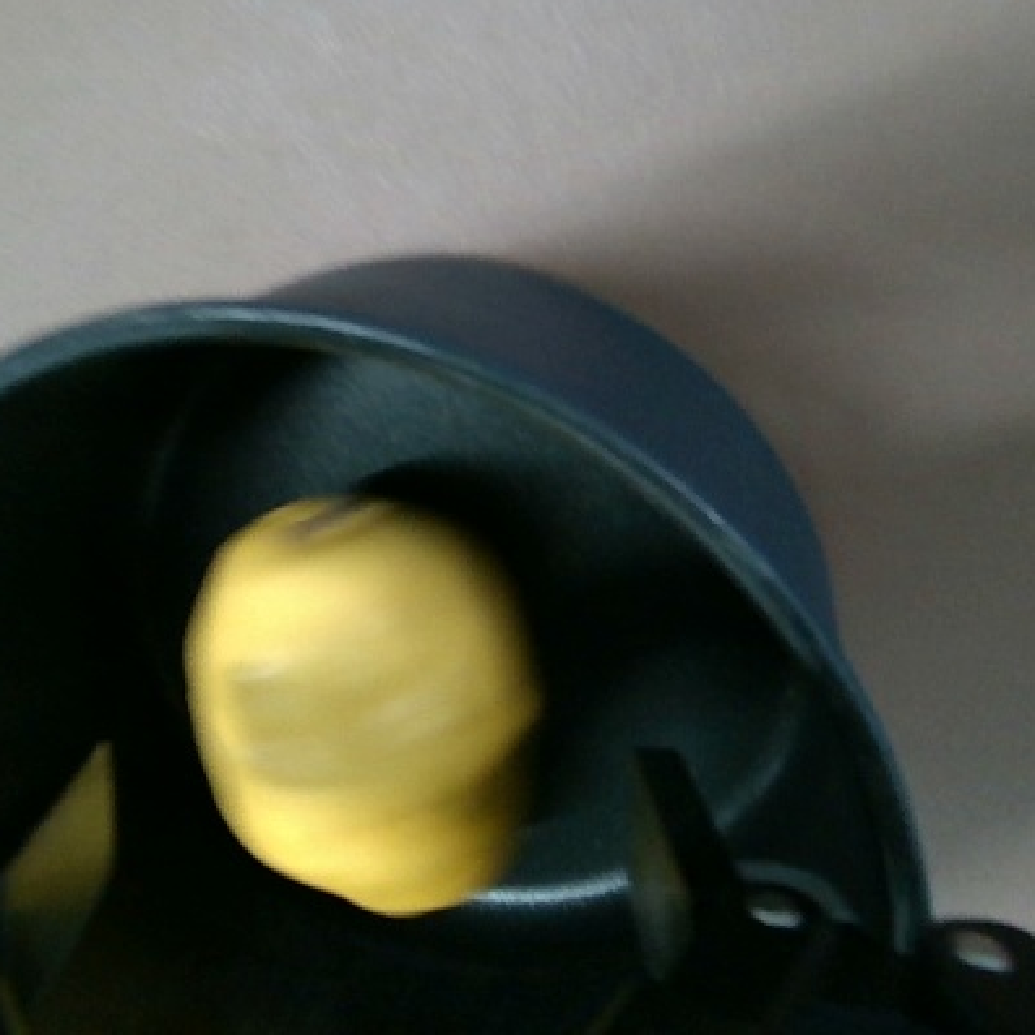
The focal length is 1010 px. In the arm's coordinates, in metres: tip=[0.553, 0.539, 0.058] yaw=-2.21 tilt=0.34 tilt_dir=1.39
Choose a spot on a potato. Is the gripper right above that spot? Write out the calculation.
Potato: at (363, 702)
Going straight down, the gripper lands at: (377, 778)
Gap right in the image ≈ -0.003 m
Gap up in the image ≈ 0.013 m
Image right, in the arm's axes = (cos(yaw), sin(yaw)) = (cos(-2.21), sin(-2.21)) = (-0.597, -0.803)
Image up, in the arm's axes = (-sin(yaw), cos(yaw)) = (0.803, -0.597)
Move = gap right × image right + gap up × image up = -0.003 × (-0.597, -0.803) + 0.013 × (0.803, -0.597) = (0.012, -0.005) m
Target = tip + move = (0.553, 0.539) + (0.012, -0.005) = (0.565, 0.534) m
Length of the move = √(0.012² + (-0.005)²) = 0.013 m
Lined up (within 0.02 m)? 0.013 < 0.02, so yes
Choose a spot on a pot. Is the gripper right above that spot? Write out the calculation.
Pot: at (752, 540)
Going straight down, the gripper lands at: (377, 778)
Gap right in the image ≈ 0.054 m
Gap up in the image ≈ 0.056 m
Image right, in the arm's axes = (cos(yaw), sin(yaw)) = (cos(-2.21), sin(-2.21)) = (-0.597, -0.803)
Image up, in the arm's axes = (-sin(yaw), cos(yaw)) = (0.803, -0.597)
Move = gap right × image right + gap up × image up = 0.054 × (-0.597, -0.803) + 0.056 × (0.803, -0.597) = (0.013, -0.077) m
Target = tip + move = (0.553, 0.539) + (0.013, -0.077) = (0.566, 0.462) m
Length of the move = √(0.013² + (-0.077)²) = 0.078 m
Lined up (within 0.02 m)? 0.078 ≥ 0.02, so no
